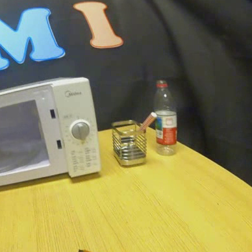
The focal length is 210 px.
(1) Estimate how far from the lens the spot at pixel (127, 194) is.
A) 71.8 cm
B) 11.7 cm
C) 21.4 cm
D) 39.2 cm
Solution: D
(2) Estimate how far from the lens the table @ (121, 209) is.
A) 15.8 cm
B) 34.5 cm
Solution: B
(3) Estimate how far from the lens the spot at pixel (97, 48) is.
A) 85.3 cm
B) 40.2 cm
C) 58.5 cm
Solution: A
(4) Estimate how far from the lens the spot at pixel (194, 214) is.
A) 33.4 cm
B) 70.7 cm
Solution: A
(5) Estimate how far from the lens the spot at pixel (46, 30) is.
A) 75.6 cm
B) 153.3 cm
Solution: A
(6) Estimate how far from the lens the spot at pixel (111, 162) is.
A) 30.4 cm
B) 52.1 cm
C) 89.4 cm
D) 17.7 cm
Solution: B
